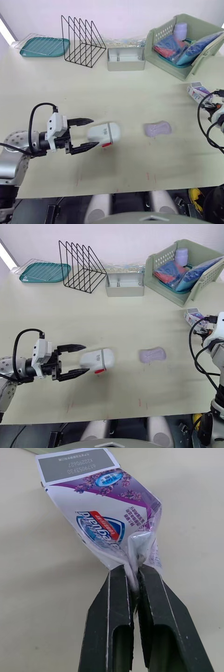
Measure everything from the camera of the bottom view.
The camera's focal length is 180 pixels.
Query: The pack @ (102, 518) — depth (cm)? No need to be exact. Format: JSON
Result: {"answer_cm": 13}
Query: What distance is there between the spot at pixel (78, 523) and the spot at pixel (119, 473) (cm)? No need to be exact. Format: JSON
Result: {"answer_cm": 6}
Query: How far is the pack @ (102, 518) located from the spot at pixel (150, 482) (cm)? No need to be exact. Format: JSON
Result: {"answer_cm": 10}
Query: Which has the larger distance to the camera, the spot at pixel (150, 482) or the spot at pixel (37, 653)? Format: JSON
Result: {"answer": "spot at pixel (150, 482)"}
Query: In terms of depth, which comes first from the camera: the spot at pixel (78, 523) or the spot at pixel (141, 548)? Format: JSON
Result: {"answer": "spot at pixel (141, 548)"}
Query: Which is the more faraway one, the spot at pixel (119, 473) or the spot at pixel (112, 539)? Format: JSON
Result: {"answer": "spot at pixel (119, 473)"}
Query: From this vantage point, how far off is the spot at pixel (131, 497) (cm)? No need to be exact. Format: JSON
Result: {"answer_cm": 14}
